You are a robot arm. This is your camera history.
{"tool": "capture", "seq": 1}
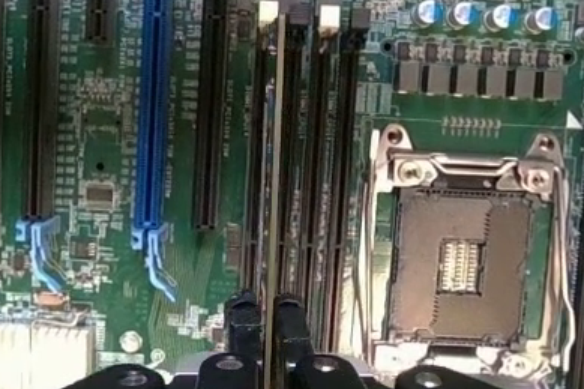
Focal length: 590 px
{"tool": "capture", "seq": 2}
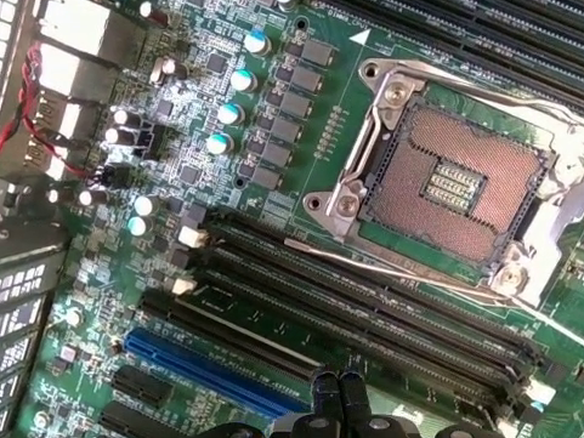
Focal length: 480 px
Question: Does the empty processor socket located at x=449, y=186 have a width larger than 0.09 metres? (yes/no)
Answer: No

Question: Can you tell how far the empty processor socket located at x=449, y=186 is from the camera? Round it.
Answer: The distance from the camera to the empty processor socket located at x=449, y=186 is 0.19 metres.

